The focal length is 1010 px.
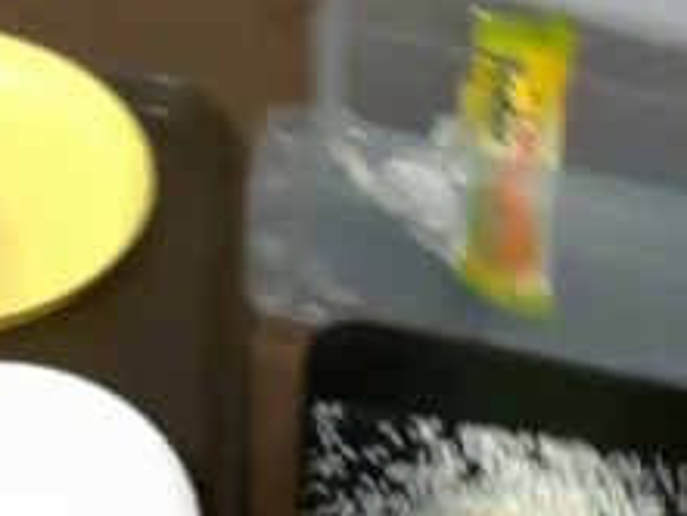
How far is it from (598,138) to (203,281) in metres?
0.210

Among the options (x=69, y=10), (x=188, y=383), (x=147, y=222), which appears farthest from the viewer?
(x=69, y=10)

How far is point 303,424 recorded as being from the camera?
15.30 inches

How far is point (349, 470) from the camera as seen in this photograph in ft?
1.263

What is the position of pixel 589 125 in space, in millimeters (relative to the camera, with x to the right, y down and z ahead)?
(117, -62, 505)

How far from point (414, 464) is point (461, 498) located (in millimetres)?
22

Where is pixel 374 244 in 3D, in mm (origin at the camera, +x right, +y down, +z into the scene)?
(13, -5, 467)

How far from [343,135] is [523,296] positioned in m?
0.107

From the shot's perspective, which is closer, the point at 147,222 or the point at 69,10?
the point at 147,222

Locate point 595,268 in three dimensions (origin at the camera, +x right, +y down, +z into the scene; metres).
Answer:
(0.121, 0.007, 0.504)

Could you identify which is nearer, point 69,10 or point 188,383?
point 188,383

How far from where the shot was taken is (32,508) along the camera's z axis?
0.325 meters

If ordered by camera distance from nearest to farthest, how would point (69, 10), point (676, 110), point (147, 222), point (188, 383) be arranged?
point (188, 383) → point (147, 222) → point (676, 110) → point (69, 10)

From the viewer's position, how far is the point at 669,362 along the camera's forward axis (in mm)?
470

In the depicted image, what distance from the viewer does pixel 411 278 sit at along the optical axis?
45.5 centimetres

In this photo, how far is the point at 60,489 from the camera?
0.327 meters

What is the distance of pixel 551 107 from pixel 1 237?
0.243 meters

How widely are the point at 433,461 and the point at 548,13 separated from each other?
0.208 meters

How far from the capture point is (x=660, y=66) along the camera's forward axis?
501 mm

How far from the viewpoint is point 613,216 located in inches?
21.23

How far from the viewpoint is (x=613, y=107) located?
500 millimetres

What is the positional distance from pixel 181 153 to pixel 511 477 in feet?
0.707

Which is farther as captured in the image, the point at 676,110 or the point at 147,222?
the point at 676,110
